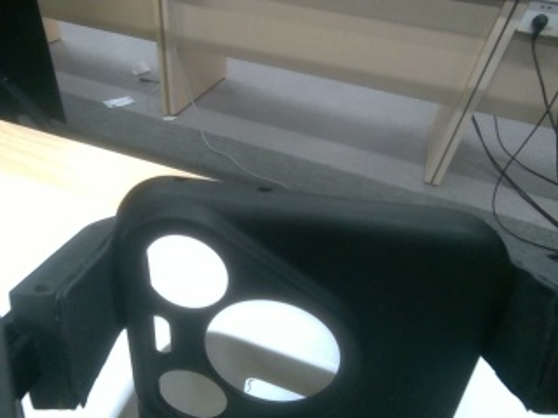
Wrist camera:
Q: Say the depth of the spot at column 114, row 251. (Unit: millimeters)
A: 80
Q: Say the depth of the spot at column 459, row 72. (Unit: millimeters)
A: 1341
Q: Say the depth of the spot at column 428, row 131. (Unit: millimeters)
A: 1901
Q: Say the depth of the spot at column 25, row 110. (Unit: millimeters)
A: 1255
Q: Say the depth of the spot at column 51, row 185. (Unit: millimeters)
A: 338
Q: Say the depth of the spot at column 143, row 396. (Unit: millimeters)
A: 92
